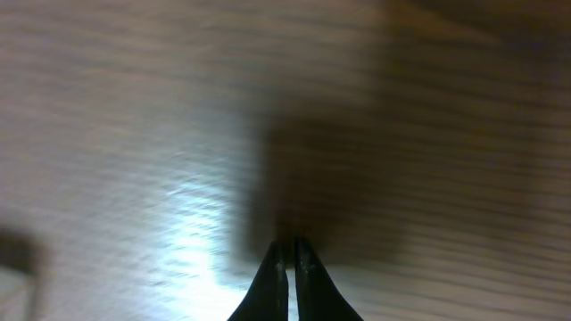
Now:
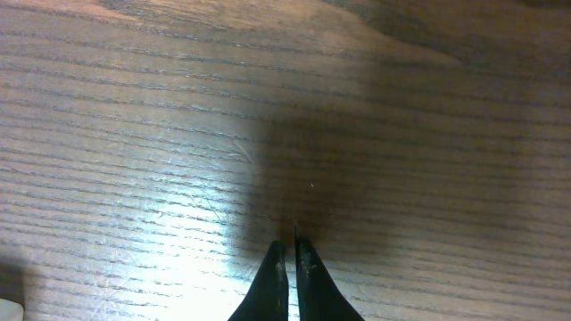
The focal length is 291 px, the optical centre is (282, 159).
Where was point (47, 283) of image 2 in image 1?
[56, 258]
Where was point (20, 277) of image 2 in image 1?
[26, 252]
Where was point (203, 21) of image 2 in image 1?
out of view
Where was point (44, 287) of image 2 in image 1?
[53, 262]
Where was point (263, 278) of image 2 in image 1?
on the gripper
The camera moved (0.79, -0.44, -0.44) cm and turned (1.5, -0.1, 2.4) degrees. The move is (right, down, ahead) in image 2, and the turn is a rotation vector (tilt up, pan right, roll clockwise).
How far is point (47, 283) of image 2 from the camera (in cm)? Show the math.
Same point in image 1: (56, 258)
Lens distortion: small
With the camera's turn undone = (56, 258) rotated by (-1.5, 0.1, -2.4) degrees = (59, 276)
Shift in x = 59 − 47 = 12 px
Pixels from centre = 59 − 282 = -223 px
Depth = (focal length × move right − pixels from centre × move ahead) ÷ shift = (291 × 0.79 − (-223) × (-0.44)) ÷ 12 = (229.89 − 98.12) ÷ 12 = 131.77 ÷ 12 = 11.0 cm
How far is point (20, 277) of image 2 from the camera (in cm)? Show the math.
Same point in image 1: (26, 252)
Lens distortion: small
With the camera's turn undone = (26, 252) rotated by (-1.5, 0.1, -2.4) degrees = (29, 271)
Shift in x = 29 − 20 = 9 px, too small to triangulate
Depth by eye ≈ 10.6 cm
